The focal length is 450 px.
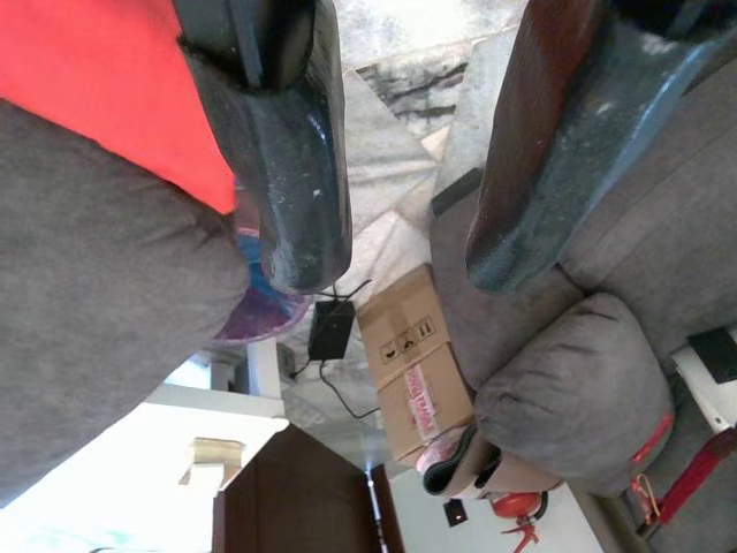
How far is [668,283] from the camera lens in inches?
27.48

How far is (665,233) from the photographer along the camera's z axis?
0.659m

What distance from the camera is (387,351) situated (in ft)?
3.627

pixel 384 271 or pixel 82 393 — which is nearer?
pixel 82 393

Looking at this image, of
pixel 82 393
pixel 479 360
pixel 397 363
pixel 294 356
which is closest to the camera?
pixel 82 393

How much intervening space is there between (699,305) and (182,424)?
93.4 cm

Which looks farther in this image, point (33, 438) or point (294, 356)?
point (294, 356)

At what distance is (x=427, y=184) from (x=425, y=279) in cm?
24.2

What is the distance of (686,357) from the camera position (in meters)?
0.852

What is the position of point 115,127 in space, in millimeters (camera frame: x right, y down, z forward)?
(-166, -100, 291)

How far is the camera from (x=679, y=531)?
35.66 inches

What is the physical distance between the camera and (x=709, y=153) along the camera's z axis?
2.088 ft

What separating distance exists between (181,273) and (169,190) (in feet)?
0.203

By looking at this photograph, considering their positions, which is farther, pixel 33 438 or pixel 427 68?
pixel 427 68

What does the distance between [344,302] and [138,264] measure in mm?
879

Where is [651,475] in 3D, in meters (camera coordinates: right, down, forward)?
(0.556, 0.385, 0.893)

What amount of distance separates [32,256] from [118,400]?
16.1 cm

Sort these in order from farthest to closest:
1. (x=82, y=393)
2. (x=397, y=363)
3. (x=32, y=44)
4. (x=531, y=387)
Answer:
(x=397, y=363) → (x=531, y=387) → (x=82, y=393) → (x=32, y=44)

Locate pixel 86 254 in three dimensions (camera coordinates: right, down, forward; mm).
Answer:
(-191, -19, 301)

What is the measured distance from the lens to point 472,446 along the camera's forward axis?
84.0 centimetres

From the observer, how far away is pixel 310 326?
124.6 cm

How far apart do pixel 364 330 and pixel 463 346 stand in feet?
1.425

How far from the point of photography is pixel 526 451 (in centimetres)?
70.8
